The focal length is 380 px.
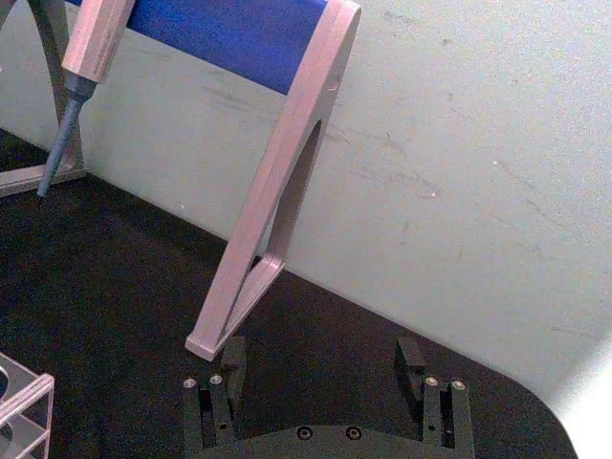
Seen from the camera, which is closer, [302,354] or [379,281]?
[302,354]

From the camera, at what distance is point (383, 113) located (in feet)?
1.208

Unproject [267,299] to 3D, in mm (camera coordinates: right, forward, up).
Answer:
(-37, 386, -72)

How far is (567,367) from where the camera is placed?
0.399 metres

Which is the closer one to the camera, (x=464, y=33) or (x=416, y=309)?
(x=464, y=33)

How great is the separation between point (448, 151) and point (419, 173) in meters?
0.034

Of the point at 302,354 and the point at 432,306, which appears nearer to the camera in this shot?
the point at 302,354

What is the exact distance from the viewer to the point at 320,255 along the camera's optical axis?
43.6 cm

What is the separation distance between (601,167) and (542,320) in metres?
0.162

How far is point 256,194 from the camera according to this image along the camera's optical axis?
0.269 meters

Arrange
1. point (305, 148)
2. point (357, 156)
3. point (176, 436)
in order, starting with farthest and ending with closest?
point (357, 156), point (305, 148), point (176, 436)

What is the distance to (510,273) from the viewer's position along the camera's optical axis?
384 millimetres

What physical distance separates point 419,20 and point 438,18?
0.053 feet

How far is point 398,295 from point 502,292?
0.351ft

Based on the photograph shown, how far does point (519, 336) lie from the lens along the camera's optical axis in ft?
1.318

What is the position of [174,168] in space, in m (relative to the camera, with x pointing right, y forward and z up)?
(-0.157, 0.456, 0.074)

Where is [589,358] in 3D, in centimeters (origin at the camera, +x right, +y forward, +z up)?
(29.9, 39.0, -13.4)

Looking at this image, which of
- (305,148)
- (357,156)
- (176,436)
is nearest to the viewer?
(176,436)

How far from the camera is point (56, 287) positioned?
0.998 ft

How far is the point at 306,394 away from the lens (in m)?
0.299

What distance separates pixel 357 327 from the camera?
0.398 metres

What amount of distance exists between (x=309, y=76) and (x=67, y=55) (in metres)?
0.169

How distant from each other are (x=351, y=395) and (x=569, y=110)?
1.020ft
